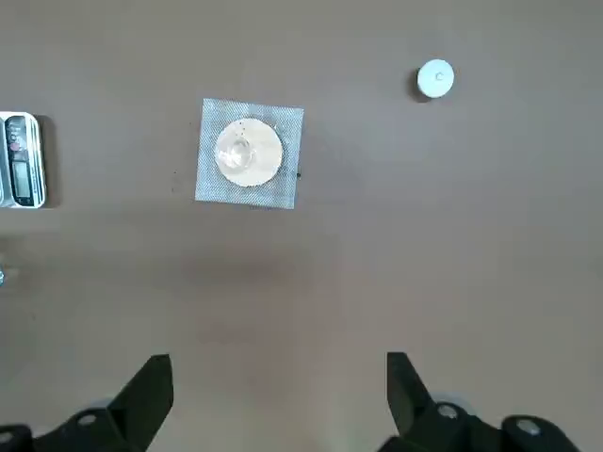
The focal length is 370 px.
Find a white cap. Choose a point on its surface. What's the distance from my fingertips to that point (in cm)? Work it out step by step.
Where the fingertips would meet: pixel (282, 355), depth ≈ 15.6 cm
White cap: pixel (436, 74), depth ≈ 51.7 cm
Forward = object depth - fingertip depth = 51.7 - 15.6 = 36.1 cm
Right of the fingertips ≈ 19.9 cm
Down from the fingertips ≈ -27.3 cm
Total distance = sqrt(forward^2 + right^2 + down^2) = sqrt(36.1^2 + 19.9^2 + (-27.3)^2) = 49.4 cm
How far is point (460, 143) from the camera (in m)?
0.570
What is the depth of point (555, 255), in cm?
59.5
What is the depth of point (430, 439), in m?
0.086
